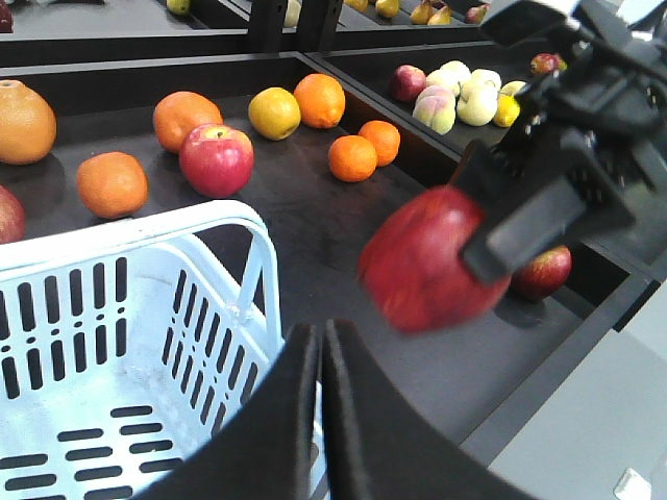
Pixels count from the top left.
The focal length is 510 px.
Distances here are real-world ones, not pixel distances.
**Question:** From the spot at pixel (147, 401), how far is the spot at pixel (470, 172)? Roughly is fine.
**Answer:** 33 centimeters

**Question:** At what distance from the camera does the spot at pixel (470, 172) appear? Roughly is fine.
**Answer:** 32 centimeters

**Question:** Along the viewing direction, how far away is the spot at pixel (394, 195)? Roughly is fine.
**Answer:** 81 centimeters

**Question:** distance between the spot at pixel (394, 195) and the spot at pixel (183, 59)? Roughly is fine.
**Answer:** 41 centimeters

